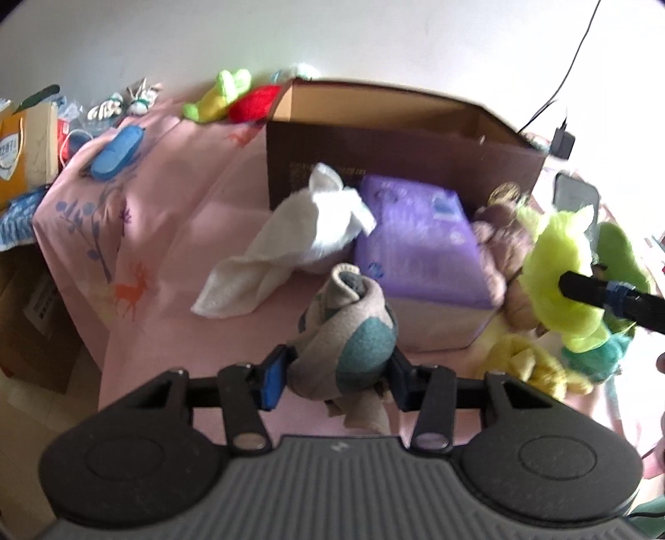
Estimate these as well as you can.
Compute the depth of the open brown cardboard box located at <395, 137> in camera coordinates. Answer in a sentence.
The distance between the lens and the open brown cardboard box located at <395, 137> is 10.3 in.
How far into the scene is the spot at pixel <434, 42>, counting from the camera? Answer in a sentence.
Judging by eye, the spot at pixel <434, 42> is 21.5 in from the camera.
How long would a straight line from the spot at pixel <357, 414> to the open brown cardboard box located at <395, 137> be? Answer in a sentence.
The real-world distance between the spot at pixel <357, 414> and the open brown cardboard box located at <395, 137> is approximately 9.3 in.
